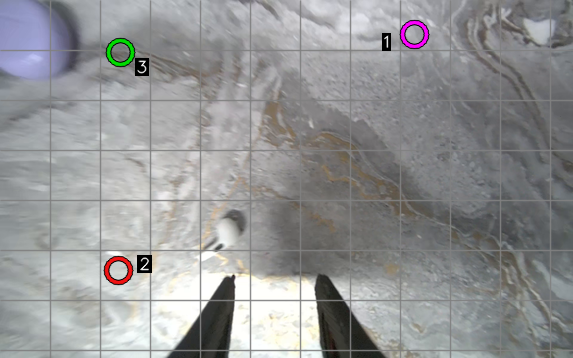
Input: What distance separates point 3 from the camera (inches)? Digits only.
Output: 5.8
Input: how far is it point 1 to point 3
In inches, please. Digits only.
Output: 8.4
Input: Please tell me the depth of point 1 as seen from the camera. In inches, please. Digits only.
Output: 5.6
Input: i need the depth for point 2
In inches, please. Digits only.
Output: 5.5
